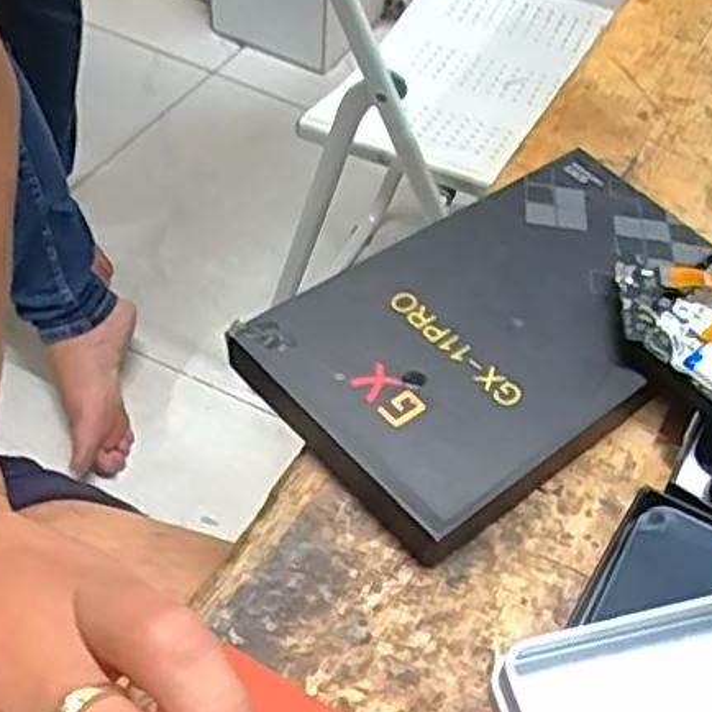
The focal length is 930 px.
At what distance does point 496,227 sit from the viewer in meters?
0.336

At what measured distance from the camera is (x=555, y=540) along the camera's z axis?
0.889ft

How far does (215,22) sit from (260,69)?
0.413ft

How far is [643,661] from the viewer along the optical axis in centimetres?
22.7

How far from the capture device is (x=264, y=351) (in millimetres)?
291

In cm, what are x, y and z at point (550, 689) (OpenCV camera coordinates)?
(4.9, 8.4, 22.2)

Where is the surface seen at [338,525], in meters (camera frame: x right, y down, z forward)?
(-0.005, 0.050, 0.270)

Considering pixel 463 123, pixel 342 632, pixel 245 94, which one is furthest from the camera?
pixel 245 94

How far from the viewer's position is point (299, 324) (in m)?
0.295

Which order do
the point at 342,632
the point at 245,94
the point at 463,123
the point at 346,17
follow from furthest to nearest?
the point at 245,94 → the point at 463,123 → the point at 346,17 → the point at 342,632

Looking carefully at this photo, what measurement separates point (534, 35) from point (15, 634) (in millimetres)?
975

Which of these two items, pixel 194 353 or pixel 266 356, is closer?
pixel 266 356

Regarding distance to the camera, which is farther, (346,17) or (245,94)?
(245,94)

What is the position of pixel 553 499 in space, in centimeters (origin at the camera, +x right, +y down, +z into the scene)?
(6.1, 4.4, 28.0)

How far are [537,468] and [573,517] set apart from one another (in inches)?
0.82

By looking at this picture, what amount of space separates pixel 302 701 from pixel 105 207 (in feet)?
4.074

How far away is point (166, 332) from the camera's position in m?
1.262

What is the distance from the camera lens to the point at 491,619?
25.2 centimetres

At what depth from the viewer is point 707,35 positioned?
46.2cm

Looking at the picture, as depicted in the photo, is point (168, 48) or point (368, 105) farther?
point (168, 48)

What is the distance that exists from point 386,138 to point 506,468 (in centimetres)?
60.7

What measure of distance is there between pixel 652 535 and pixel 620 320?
75mm

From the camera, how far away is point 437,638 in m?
0.248
